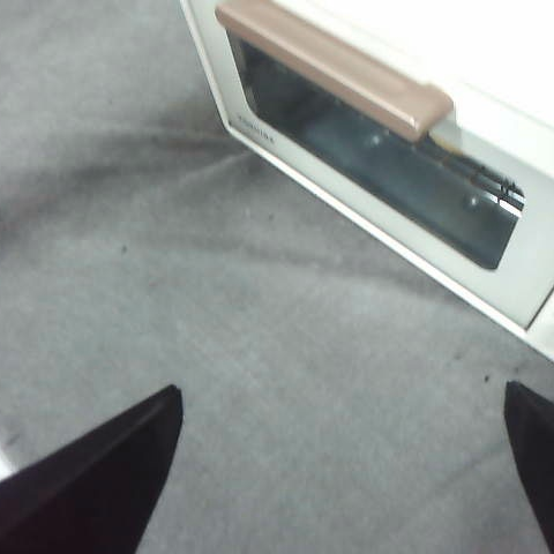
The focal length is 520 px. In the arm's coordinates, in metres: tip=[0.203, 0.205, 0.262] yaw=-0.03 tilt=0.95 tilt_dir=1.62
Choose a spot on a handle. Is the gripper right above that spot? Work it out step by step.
Handle: at (404, 104)
Spot straight below the gripper: (380, 532)
Error right in the image ≈ 0.022 m
Error up in the image ≈ 0.150 m
Image right, in the arm's axes = (cos(yaw), sin(yaw)) = (cos(-0.03), sin(-0.03)) = (1.000, -0.030)
Image up, in the arm's axes = (-sin(yaw), cos(yaw)) = (0.030, 1.000)
Move = error right · image right + error up · image up = 0.022 · (1.000, -0.030) + 0.150 · (0.030, 1.000) = (0.026, 0.149) m
Target = tip + move = (0.203, 0.205) + (0.026, 0.149) = (0.229, 0.354) m
Length of the move = √(0.026² + 0.149²) = 0.151 m
Lined up (within 0.02 m)? 0.151 ≥ 0.02, so no
